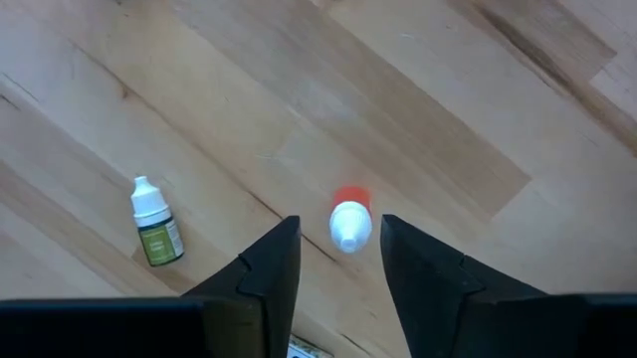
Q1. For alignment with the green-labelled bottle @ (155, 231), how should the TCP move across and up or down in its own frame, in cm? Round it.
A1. 10 centimeters left, then 3 centimeters down

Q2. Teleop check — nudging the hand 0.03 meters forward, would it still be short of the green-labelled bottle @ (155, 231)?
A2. yep

